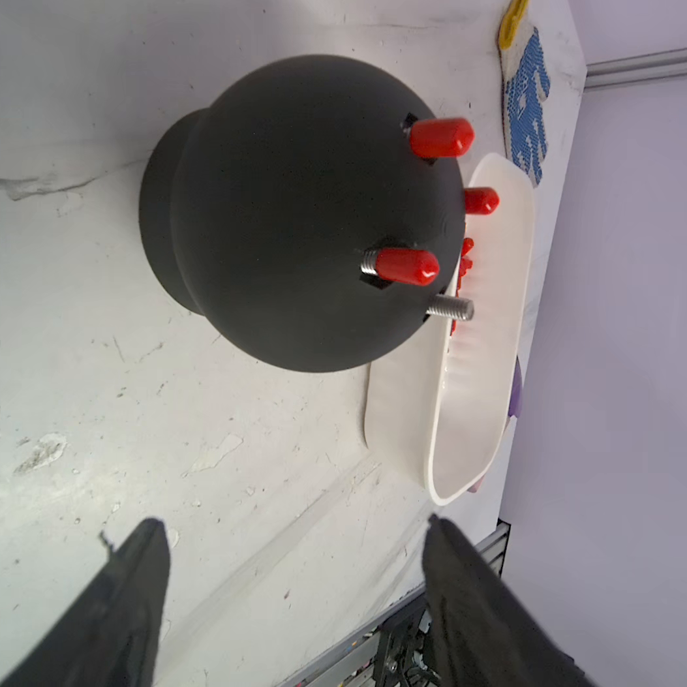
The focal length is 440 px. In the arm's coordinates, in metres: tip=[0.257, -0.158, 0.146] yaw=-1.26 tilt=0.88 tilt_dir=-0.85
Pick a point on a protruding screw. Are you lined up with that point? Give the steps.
Protruding screw: at (446, 307)
Spot straight below the gripper: (68, 391)
Gap right in the image ≈ 0.087 m
Gap up in the image ≈ 0.035 m
Image right, in the arm's axes = (cos(yaw), sin(yaw)) = (cos(-1.26), sin(-1.26)) = (0.306, -0.952)
Image up, in the arm's axes = (-sin(yaw), cos(yaw)) = (0.952, 0.306)
Move = gap right · image right + gap up · image up = 0.087 · (0.306, -0.952) + 0.035 · (0.952, 0.306) = (0.060, -0.072) m
Goal = tip + move = (0.257, -0.158) + (0.060, -0.072) = (0.317, -0.230) m
Distance to move = √(0.060² + (-0.072)²) = 0.094 m
Lined up (within 0.02 m)? 0.094 ≥ 0.02, so no
